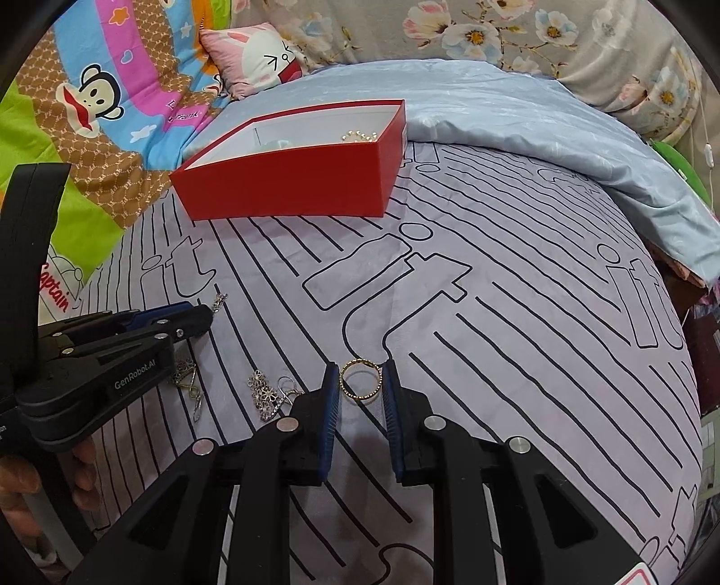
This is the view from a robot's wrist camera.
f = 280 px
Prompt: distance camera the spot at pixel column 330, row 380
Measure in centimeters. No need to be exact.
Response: 11 cm.

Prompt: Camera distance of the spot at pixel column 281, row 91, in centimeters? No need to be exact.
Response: 61 cm.

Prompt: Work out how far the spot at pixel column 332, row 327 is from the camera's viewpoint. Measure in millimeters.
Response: 164 mm.

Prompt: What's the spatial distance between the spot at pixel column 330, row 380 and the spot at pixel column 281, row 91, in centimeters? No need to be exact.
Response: 84 cm.

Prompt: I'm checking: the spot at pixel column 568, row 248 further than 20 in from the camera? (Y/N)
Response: N.

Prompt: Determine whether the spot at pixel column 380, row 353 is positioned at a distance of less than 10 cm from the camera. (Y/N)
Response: N.

